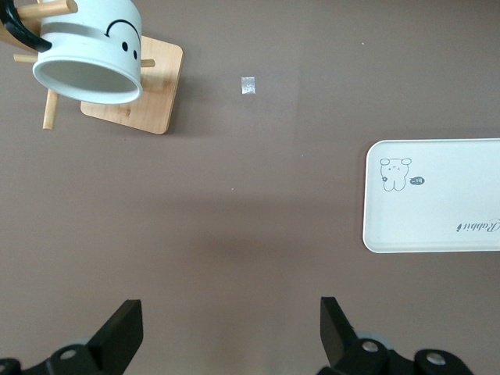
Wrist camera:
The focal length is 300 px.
fingers -> the wooden peg @ [51, 107]: lateral, vertical, depth?
205 millimetres left, 137 millimetres up and 168 millimetres forward in the gripper frame.
Can you see if the black handle is left of the fingertips? (yes/no)
yes
Check the wrist cam and decide if the hand goes up or down to aim at the black handle.
Direction: up.
